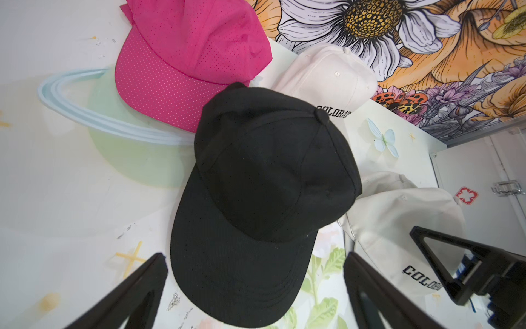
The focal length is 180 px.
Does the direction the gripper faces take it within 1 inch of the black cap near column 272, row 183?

Yep.

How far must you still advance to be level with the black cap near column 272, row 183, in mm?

Looks like 67 millimeters.

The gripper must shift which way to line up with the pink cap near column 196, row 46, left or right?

I'd say left.

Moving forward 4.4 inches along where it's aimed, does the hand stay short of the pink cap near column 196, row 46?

Yep.

